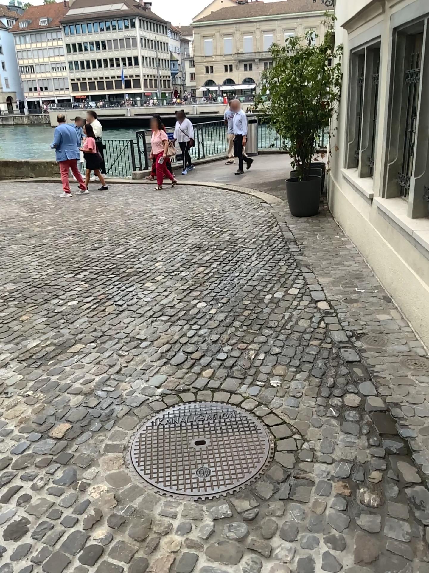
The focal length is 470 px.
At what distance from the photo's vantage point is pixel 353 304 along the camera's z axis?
13.1 ft

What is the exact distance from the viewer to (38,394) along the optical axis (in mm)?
2855

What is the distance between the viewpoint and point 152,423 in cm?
256

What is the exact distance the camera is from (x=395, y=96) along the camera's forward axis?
165 inches

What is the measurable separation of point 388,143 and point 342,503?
3.42 metres

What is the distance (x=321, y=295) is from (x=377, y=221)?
91 cm

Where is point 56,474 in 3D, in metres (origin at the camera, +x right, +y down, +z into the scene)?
(-0.73, 0.90, 2.19)

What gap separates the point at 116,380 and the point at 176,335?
28.3 inches

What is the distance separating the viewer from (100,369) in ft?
10.2

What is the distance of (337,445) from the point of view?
2.33m

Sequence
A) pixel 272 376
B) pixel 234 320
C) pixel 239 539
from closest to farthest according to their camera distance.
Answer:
pixel 239 539, pixel 272 376, pixel 234 320

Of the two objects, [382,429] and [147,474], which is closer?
[147,474]

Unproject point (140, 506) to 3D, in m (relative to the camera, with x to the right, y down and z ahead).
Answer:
(-0.31, 0.95, 2.01)

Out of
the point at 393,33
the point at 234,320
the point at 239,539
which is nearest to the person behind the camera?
the point at 239,539

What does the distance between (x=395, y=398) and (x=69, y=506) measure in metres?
1.80

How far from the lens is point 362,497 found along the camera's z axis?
202cm

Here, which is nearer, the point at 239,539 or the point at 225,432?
the point at 239,539

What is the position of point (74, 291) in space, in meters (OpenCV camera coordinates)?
(-1.33, 0.10, 4.52)

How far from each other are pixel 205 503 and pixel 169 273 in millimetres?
3157

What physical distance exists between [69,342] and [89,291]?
1077 millimetres

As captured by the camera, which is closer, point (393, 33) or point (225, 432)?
point (225, 432)

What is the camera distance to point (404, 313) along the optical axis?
3.65 m

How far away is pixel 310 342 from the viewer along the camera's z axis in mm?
3393
